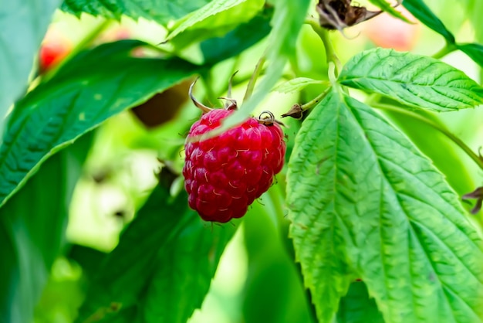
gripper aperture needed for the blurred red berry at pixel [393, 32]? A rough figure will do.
Approximately 18 millimetres.
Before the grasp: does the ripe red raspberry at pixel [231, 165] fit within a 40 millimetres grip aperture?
Yes.
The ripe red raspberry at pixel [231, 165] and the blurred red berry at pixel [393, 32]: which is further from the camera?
The blurred red berry.
